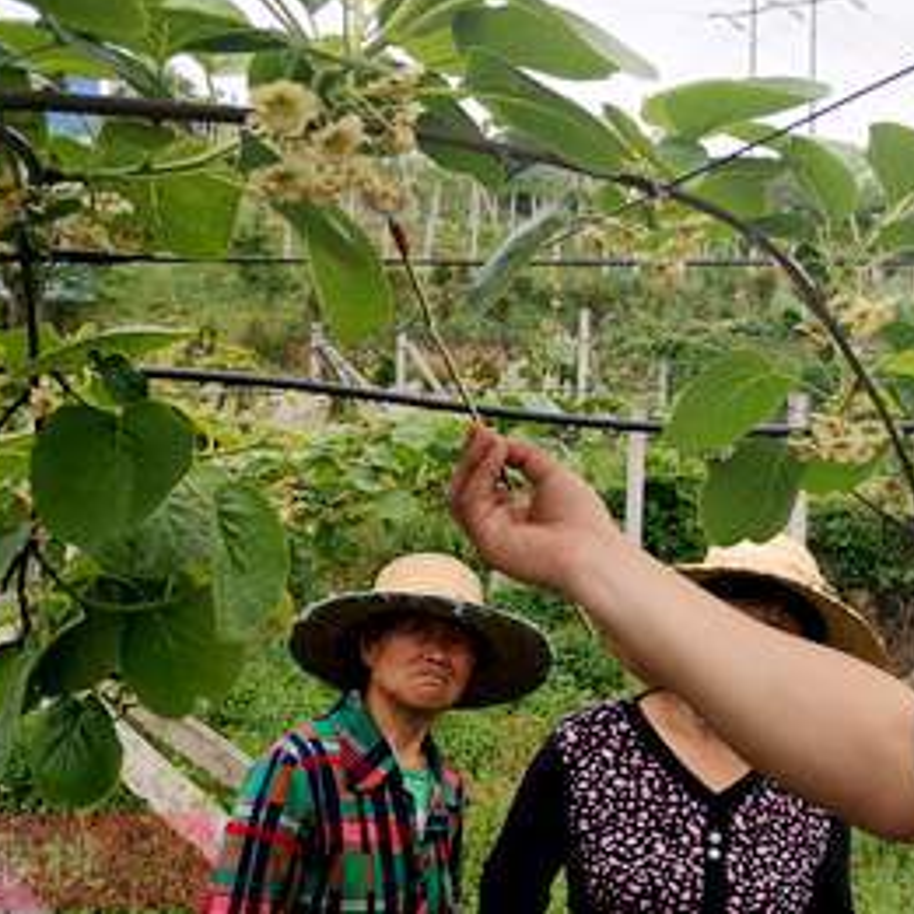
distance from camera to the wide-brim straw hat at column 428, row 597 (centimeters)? 360.2 cm
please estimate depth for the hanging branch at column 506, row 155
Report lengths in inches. 70.7 in
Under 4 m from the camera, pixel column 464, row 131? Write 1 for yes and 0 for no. 1
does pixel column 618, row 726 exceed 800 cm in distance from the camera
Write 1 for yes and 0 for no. 0
